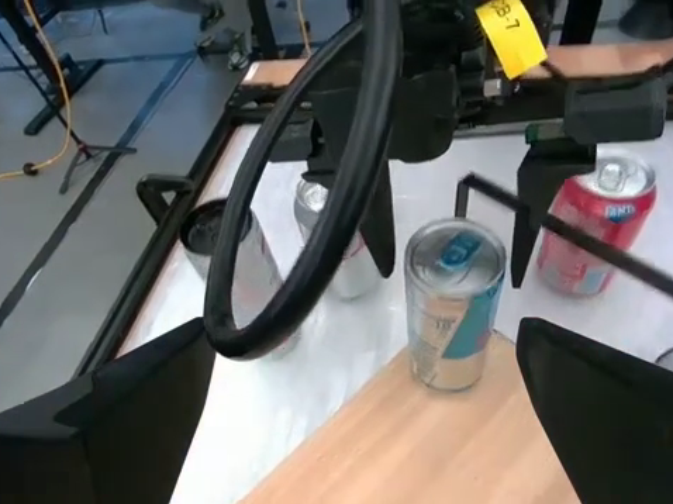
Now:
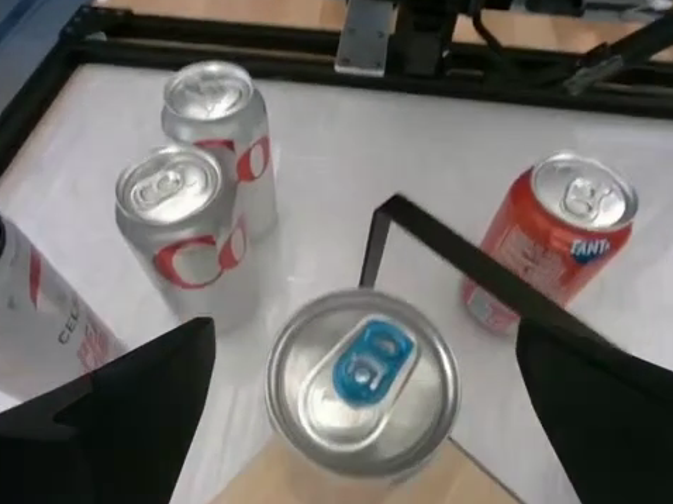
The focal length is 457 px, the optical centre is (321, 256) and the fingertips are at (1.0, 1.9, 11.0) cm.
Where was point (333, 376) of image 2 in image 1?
[440, 255]
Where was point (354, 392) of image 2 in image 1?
[450, 261]
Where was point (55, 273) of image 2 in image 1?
[267, 246]
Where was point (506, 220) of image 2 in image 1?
[559, 200]
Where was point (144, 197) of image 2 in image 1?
[313, 197]
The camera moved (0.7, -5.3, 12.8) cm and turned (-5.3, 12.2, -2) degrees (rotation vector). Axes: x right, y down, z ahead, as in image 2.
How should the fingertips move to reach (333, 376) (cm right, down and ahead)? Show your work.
Same point in image 1: (440, 255)
Lens distortion: small
Corrected for the turn = (440, 255) rotated by (5.3, -12.2, 2) degrees = (341, 216)
Shift in y = 216 − 376 = -160 px
Pixels from centre = 216 − 256 = -40 px
Depth = (focal length × move down − pixels from centre × move ahead) ÷ shift = (457 × (-5.3) − (-40) × 12.8) ÷ (-160) = (-2422.1 − (-512)) ÷ (-160) = -1910.1 ÷ (-160) = 11.9 cm
Right of the camera = (x − centre x) × depth ÷ focal length = (333 − 321) × 11.9 ÷ 457 = 0.3 cm
Down from the camera = (y − centre y) × depth ÷ focal length = (376 − 256) × 11.9 ÷ 457 = 3.1 cm
From the fingertips = (right, down, depth) − fingertips = (0.3, 3.1, 11.9) − (1.0, 1.9, 11.0) = (-0.7, 1.2, 0.9) cm
Between the fingers? maybe
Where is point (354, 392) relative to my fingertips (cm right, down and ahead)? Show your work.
Same point in image 1: (450, 261)
Lens distortion: small
Corrected for the turn = (450, 261) rotated by (5.3, -12.2, 2) degrees = (350, 222)
Shift in y = 222 − 392 = -170 px
Pixels from centre = 222 − 256 = -34 px
Depth = (focal length × move down − pixels from centre × move ahead) ÷ shift = (457 × (-5.3) − (-34) × 12.8) ÷ (-170) = (-2422.1 − (-435.2)) ÷ (-170) = -1986.9 ÷ (-170) = 11.7 cm
Right of the camera = (x − centre x) × depth ÷ focal length = (354 − 321) × 11.7 ÷ 457 = 0.8 cm
Down from the camera = (y − centre y) × depth ÷ focal length = (392 − 256) × 11.7 ÷ 457 = 3.5 cm
From the fingertips = (right, down, depth) − fingertips = (0.8, 3.5, 11.7) − (1.0, 1.9, 11.0) = (-0.2, 1.6, 0.7) cm
Between the fingers? maybe
